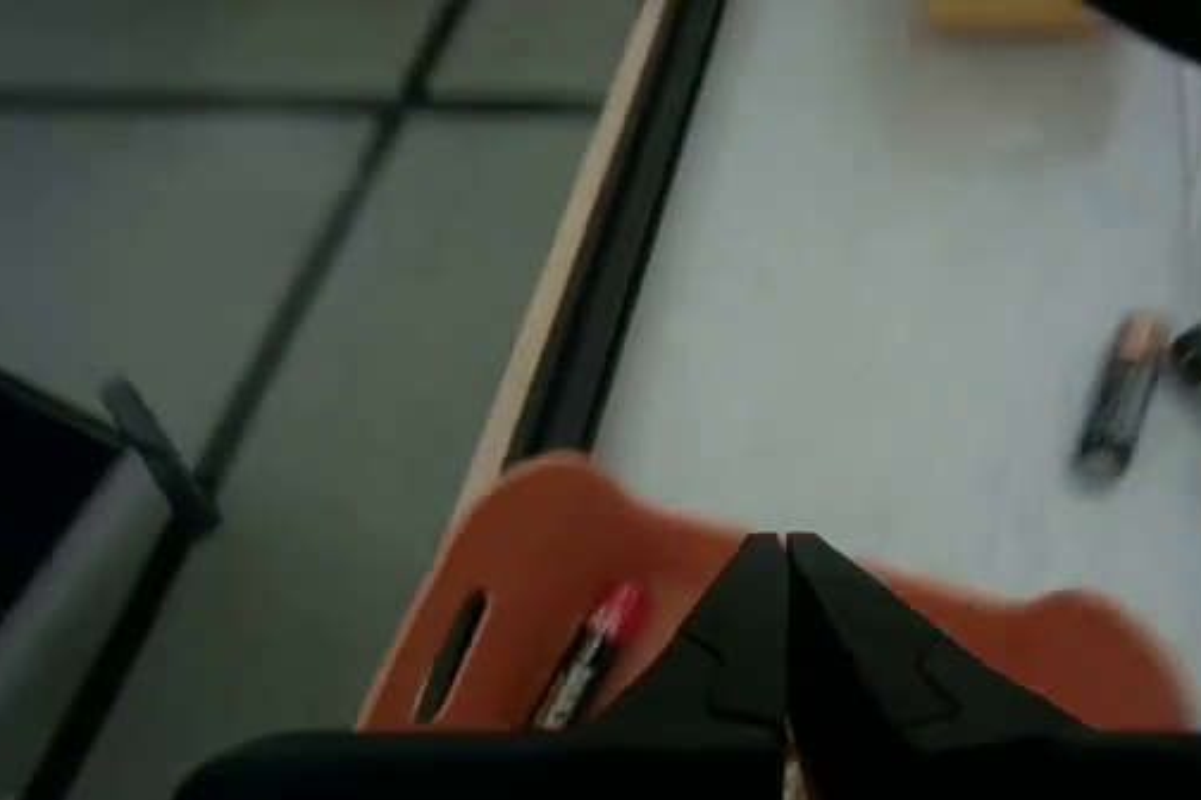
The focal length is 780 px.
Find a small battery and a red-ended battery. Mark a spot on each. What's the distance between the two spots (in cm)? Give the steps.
Small battery: pixel (1133, 367), depth ≈ 21.4 cm
Red-ended battery: pixel (618, 617), depth ≈ 20.3 cm
Gap across the image ≈ 15.7 cm
Depth gap = 21.4 − 20.3 = 1.1 cm
Straight-line distance = √(gap across the image² + depth gap²) = √(15.7² + 1.1²) = 15.7 cm
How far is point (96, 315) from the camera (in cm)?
158.4
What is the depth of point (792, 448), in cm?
23.2
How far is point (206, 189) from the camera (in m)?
1.70
